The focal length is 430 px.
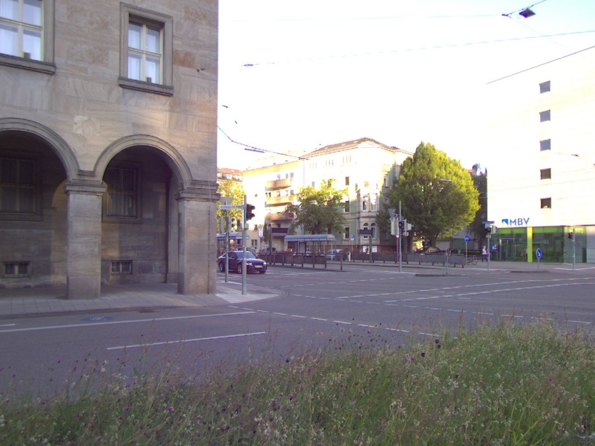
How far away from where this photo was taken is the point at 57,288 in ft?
44.6

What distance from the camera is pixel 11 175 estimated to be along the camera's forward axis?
14.6 meters

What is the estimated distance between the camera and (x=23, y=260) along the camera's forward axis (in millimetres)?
14707

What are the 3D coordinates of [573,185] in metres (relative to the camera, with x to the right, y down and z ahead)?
(30.59, -3.96, 50.88)

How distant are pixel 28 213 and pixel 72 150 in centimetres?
392

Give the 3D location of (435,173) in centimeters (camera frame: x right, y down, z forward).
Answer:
(1778, -611, 5771)

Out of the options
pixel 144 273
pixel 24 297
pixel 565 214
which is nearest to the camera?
pixel 24 297

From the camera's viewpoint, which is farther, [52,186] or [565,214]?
[565,214]

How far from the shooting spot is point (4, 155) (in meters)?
14.6

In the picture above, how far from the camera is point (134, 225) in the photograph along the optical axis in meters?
16.8

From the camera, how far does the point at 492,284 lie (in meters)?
18.2

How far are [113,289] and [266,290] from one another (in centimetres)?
554

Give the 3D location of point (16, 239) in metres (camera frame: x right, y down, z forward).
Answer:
(-9.90, 0.56, 14.42)

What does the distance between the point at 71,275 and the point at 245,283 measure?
7.80m

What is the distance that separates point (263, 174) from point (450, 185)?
33.8 m

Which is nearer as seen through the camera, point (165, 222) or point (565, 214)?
point (165, 222)

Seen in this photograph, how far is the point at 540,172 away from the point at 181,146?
53.1 meters

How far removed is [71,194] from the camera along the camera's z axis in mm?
12449

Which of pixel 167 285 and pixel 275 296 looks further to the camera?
pixel 167 285

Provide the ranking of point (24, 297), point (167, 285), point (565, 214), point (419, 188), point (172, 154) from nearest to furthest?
point (24, 297)
point (172, 154)
point (167, 285)
point (565, 214)
point (419, 188)

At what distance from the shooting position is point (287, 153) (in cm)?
7743

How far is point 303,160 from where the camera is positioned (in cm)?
7239

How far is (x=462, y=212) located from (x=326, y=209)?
1795cm
